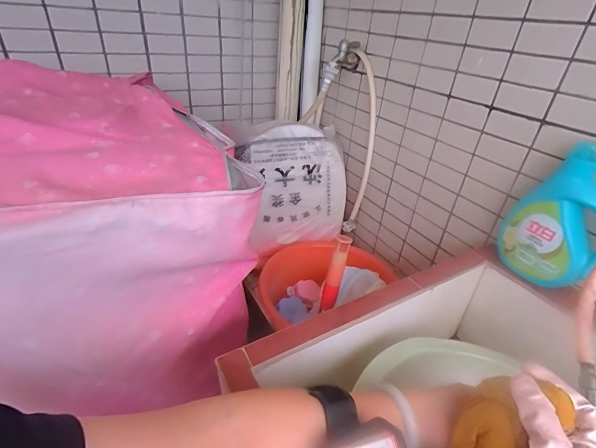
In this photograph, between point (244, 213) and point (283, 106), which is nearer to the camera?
point (244, 213)

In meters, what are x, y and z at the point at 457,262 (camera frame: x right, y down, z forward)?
(0.287, 0.069, 0.605)

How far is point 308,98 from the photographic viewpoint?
3.649 feet

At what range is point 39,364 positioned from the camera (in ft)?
1.448

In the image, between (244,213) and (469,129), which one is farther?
(469,129)

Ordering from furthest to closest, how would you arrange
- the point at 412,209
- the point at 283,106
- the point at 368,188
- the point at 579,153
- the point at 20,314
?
the point at 283,106 → the point at 368,188 → the point at 412,209 → the point at 579,153 → the point at 20,314

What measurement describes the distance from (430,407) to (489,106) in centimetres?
55.4

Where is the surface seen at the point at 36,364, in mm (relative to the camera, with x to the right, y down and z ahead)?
(-341, 183, 439)

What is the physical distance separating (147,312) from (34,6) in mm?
707

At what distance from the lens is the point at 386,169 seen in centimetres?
91.9

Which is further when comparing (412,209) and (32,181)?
(412,209)

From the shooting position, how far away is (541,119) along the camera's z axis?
581mm

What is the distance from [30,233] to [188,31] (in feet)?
2.374

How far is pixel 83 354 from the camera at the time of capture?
1.536 ft

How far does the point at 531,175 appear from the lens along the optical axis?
61.7 cm

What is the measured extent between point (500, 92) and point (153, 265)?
0.674m

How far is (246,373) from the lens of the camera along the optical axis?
399 mm

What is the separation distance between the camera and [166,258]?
487mm

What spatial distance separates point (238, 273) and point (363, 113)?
59.4 centimetres

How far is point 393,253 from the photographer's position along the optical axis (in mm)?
968

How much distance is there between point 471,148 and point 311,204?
455 millimetres

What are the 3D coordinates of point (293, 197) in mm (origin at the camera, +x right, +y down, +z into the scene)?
(-13, -76, 989)

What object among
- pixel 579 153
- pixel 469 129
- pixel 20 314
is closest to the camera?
pixel 20 314
